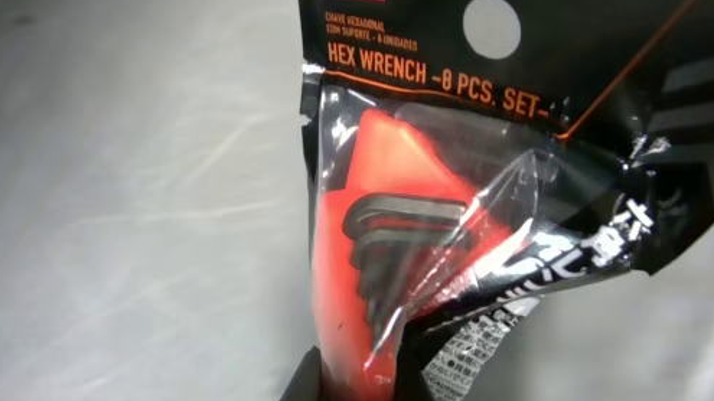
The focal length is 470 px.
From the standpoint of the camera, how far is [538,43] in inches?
4.18

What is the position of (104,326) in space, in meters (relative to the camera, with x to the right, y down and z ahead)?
(-0.067, 0.033, 0.123)

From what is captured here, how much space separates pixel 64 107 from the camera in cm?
12.1

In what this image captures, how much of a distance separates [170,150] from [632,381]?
5.47 inches

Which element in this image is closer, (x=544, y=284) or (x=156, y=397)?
(x=544, y=284)

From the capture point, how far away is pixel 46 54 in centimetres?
12.0

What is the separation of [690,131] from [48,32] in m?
0.156

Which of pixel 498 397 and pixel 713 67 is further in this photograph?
pixel 498 397

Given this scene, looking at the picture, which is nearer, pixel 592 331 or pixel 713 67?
pixel 713 67

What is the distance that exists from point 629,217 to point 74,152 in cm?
13.6

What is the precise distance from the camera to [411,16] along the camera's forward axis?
0.109 meters

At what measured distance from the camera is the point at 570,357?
12.4 cm

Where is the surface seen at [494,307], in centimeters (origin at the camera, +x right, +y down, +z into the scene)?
(3.1, 2.4, 10.4)

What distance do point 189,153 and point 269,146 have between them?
21mm

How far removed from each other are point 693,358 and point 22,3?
20.0 cm

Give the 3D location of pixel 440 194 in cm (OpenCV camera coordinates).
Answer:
(1.9, -0.1, 10.8)

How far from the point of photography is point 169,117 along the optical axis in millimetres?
124

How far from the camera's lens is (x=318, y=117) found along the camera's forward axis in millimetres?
116

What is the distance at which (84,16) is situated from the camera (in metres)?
0.122

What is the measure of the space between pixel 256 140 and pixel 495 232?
0.218 feet

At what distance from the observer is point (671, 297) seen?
0.126 meters
